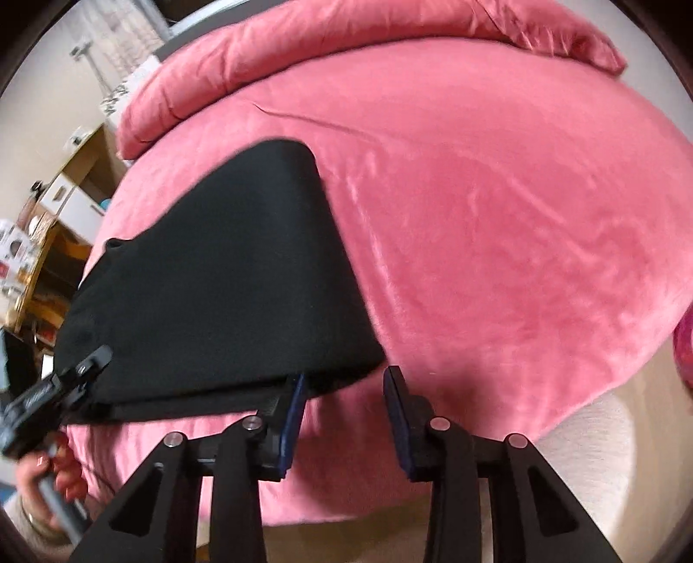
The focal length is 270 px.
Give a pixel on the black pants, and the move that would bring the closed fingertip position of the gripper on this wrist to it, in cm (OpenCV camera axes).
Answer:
[225,277], offset (-7.0, -5.0, 1.3)

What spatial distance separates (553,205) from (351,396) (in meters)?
0.202

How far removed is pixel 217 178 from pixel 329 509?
239 mm

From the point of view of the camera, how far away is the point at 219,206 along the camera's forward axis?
161 millimetres

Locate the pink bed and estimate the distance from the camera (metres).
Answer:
(498, 216), 0.158 metres

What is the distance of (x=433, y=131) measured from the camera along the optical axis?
0.685 ft

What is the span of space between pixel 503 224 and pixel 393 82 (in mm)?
285

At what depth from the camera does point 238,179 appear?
0.163 metres

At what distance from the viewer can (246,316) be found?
13.0 centimetres

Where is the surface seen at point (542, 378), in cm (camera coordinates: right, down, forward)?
(11.5, 4.5, 11.9)

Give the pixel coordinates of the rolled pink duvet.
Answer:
(346, 56)

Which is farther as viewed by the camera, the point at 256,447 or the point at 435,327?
the point at 435,327

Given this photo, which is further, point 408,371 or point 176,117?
point 176,117

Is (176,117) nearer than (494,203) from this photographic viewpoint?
No

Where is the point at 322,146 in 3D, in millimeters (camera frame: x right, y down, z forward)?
(-22, -153, 231)

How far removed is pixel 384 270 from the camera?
16.6 centimetres

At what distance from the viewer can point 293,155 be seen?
0.166m

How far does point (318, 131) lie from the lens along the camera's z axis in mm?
247

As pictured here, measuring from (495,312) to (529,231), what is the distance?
0.067 metres

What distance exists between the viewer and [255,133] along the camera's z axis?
29.1cm
